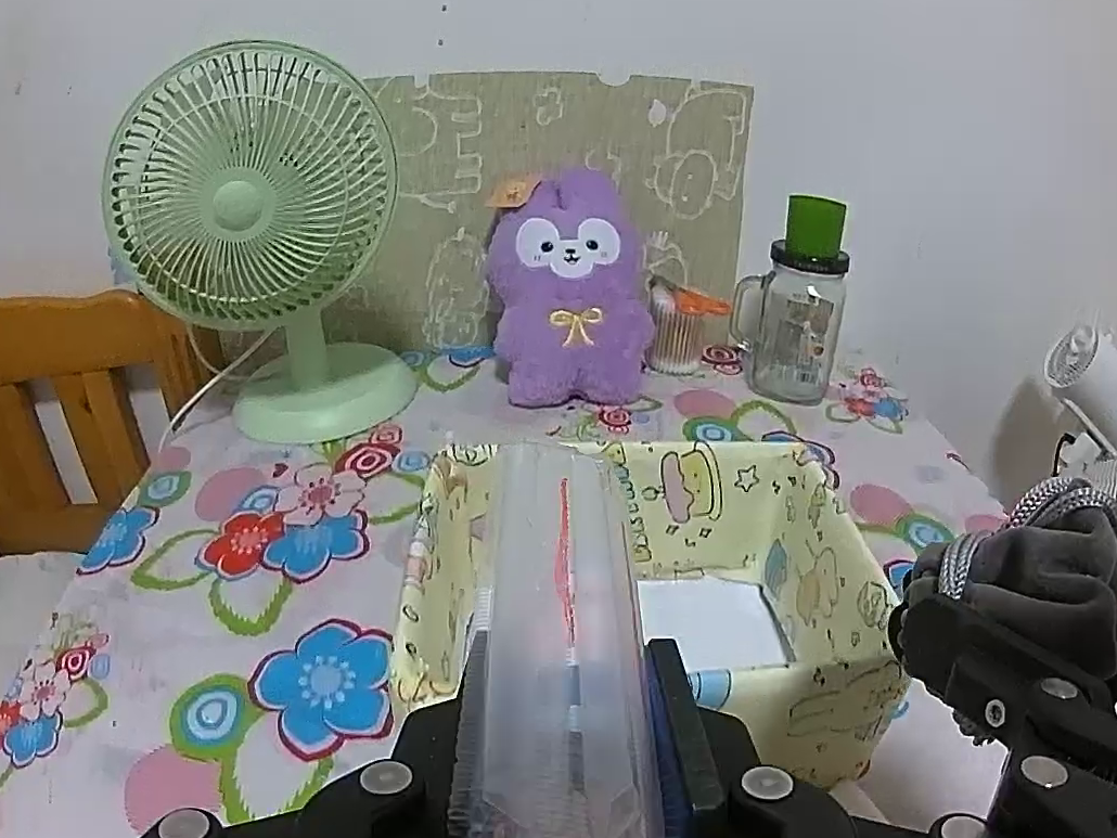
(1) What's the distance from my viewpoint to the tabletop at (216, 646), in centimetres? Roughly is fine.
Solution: roughly 34 centimetres
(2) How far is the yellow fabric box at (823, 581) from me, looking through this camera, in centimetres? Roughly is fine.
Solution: roughly 30 centimetres
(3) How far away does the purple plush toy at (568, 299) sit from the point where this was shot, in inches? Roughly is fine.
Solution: roughly 21 inches
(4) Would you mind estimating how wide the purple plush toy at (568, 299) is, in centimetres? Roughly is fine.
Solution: roughly 13 centimetres
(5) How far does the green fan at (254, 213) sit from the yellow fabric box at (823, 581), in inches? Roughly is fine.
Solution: roughly 16 inches
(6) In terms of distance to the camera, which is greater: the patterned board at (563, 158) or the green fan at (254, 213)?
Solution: the patterned board
